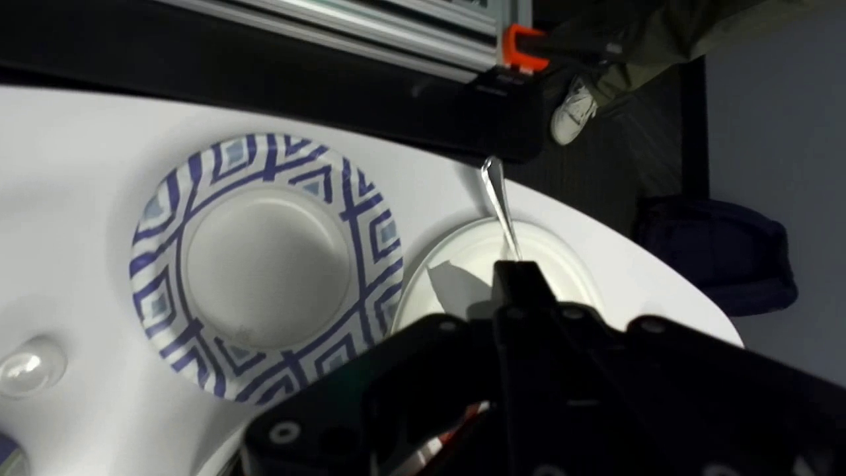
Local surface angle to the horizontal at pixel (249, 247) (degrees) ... 2°
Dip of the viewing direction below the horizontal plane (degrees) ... 60°
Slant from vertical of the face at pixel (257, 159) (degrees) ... 28°
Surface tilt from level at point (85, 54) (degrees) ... 0°
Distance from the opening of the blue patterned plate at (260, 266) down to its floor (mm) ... 33 mm
